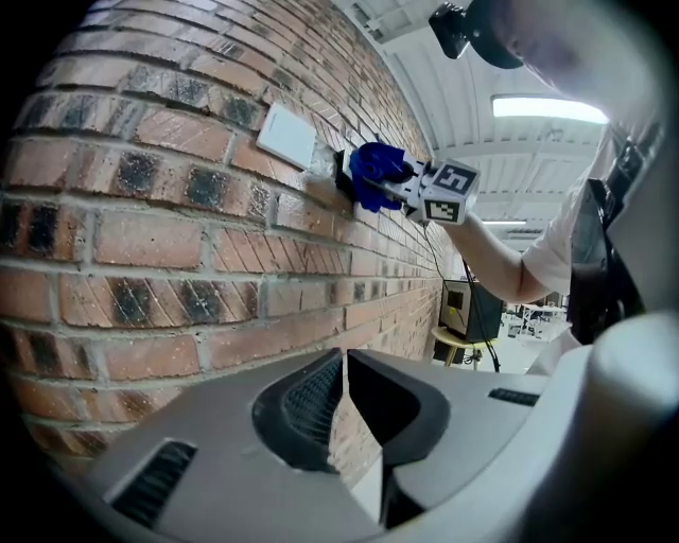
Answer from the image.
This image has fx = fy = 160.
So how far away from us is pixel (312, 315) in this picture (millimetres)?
263 millimetres from the camera.
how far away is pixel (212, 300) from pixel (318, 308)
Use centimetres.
Around 16.6 centimetres.
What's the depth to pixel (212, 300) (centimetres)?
Its depth is about 14.7 centimetres.
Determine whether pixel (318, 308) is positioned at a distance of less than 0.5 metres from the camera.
Yes
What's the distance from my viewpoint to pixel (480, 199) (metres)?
Around 2.440 metres.
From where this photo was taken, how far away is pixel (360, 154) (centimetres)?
Estimated at 22.7 centimetres.
